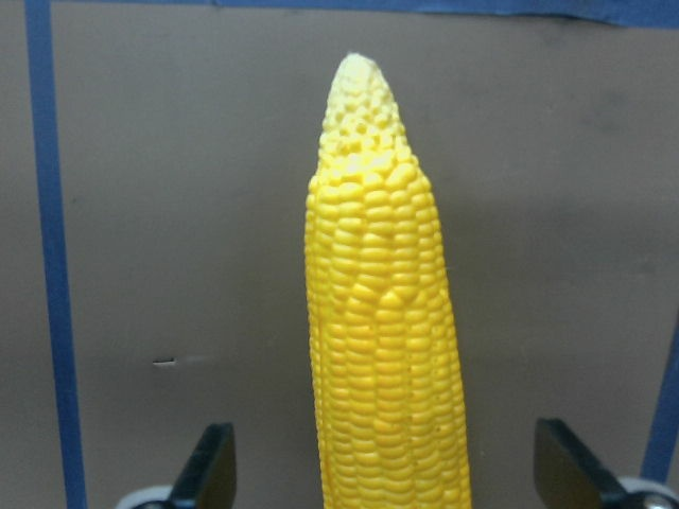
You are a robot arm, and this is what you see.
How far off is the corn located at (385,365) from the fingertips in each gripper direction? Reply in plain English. 0.0 centimeters right, 2.8 centimeters up and 1.7 centimeters back, gripper frame.
